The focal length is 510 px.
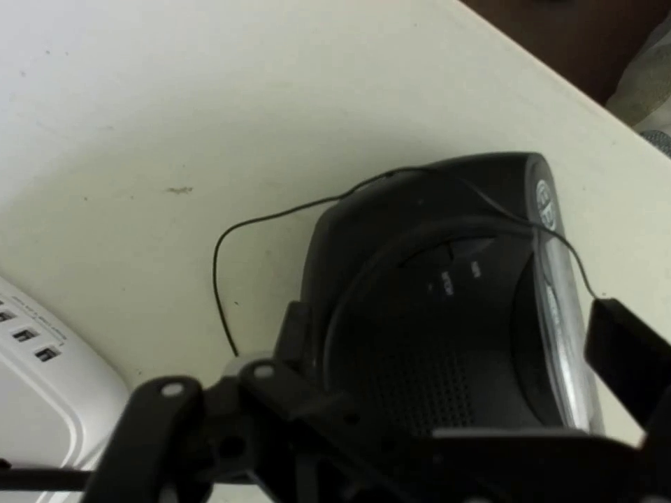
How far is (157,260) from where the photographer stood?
20.7 centimetres

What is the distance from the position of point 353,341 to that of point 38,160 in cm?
14.4

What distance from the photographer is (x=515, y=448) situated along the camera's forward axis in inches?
3.59

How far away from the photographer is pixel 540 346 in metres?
0.154

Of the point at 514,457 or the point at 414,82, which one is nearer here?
the point at 514,457

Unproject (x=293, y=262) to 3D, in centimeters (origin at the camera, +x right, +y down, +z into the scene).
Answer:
(-1.7, 0.4, 20.6)

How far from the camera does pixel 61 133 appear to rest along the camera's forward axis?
0.205 metres

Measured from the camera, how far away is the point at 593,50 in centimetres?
83.4

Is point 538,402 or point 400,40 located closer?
point 538,402

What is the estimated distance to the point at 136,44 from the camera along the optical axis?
0.667 ft

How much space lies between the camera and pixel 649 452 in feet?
0.256

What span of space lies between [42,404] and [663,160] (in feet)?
0.809

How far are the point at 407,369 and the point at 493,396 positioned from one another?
0.028m

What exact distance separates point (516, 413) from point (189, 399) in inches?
4.09

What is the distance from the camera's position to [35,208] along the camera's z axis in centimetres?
20.7

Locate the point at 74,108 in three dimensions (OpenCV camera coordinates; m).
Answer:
(-0.101, -0.056, 0.205)

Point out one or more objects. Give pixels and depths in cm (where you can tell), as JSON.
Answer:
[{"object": "thin black wire", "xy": [270, 218]}, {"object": "black clock radio", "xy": [424, 279], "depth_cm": 15.7}]

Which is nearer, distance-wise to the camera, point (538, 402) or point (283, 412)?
point (283, 412)
